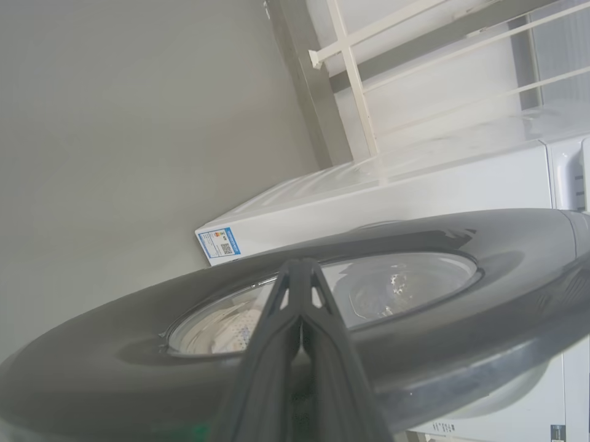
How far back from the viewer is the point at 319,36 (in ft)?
3.75

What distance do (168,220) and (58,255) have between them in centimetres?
20.3

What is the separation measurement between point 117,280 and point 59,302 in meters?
0.09

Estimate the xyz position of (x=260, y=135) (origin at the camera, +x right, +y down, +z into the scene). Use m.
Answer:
(-0.106, -0.264, 0.932)

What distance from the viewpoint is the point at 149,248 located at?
0.61 m

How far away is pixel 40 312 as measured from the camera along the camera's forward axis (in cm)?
45.8

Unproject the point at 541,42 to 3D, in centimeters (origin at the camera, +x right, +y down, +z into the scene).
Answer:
(79.9, -58.3, 89.0)

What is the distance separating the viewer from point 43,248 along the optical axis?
1.562 feet

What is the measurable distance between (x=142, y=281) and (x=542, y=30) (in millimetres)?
1335

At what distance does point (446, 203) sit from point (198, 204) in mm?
534

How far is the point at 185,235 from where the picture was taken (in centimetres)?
67.6

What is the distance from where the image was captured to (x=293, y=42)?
1037mm

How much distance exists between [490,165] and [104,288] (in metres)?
0.64

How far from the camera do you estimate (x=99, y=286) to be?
52.8 cm

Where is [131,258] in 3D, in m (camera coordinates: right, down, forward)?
(-0.306, 0.071, 0.577)

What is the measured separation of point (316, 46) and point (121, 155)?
87.4cm

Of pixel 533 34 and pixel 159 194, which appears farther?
pixel 533 34

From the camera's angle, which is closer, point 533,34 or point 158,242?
point 158,242

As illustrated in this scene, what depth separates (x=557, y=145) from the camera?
345 mm

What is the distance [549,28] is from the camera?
86.5 cm
